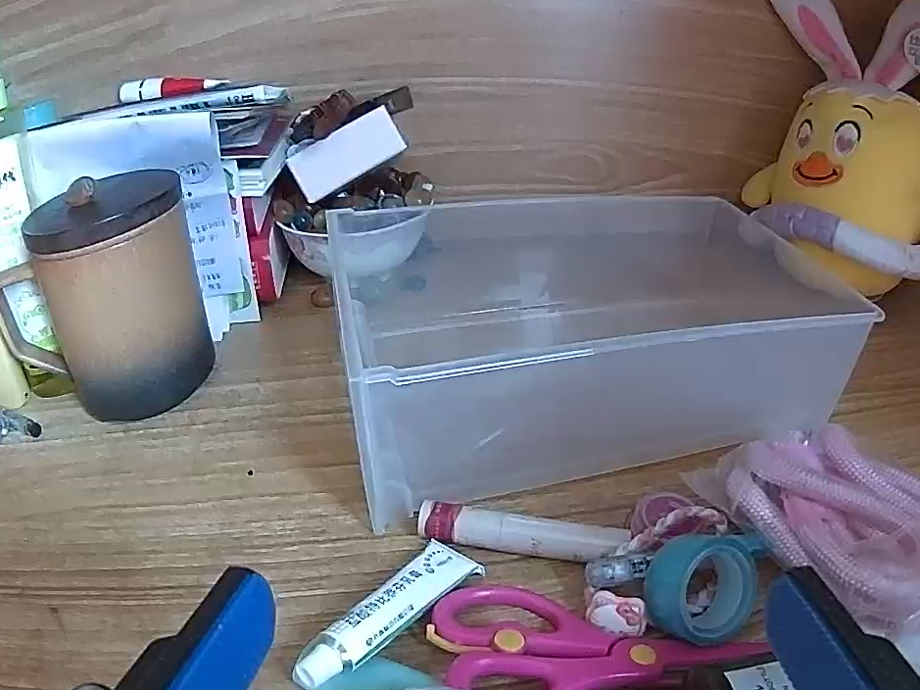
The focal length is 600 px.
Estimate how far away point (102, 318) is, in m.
0.234
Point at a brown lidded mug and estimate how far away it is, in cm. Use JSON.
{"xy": [115, 295], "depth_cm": 23.2}
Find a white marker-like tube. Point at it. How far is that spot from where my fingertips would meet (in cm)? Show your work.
Where the fingertips would meet: at (520, 560), depth ~ 13.1 cm
White marker-like tube: at (521, 530), depth ~ 22.9 cm
Forward = object depth - fingertip depth = 22.9 - 13.1 = 9.8 cm
Right of the fingertips ~ 0.0 cm
Down from the fingertips ~ 1.4 cm
Total distance = sqrt(forward**2 + right**2 + down**2) = sqrt(9.8**2 + 0.0**2 + 1.4**2) = 9.9 cm
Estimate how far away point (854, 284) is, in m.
0.398
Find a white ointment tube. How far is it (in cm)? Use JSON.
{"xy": [389, 614], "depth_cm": 18.4}
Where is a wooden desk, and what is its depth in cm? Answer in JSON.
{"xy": [149, 516], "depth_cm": 23.0}
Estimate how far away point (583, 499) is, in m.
0.261
